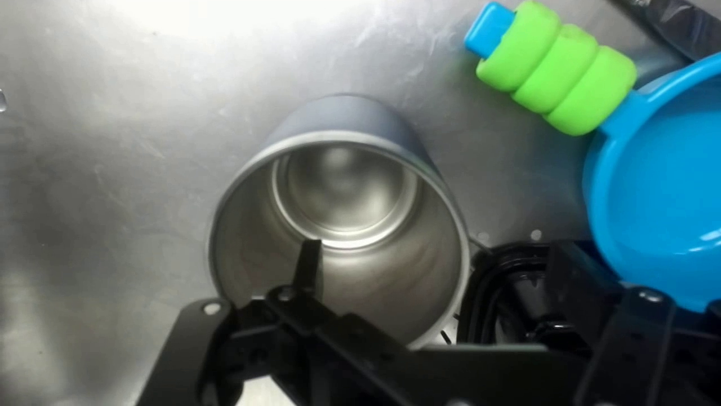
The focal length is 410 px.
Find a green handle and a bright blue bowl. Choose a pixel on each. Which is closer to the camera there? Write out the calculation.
Green handle: pixel (557, 74), depth ≈ 16.1 cm
Bright blue bowl: pixel (671, 163), depth ≈ 21.5 cm
Comparison: 16.1 < 21.5
Answer: green handle
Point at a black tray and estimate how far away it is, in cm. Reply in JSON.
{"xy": [489, 282], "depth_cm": 23.5}
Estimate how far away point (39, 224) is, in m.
0.24
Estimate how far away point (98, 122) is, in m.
0.22
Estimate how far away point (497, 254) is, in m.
0.24
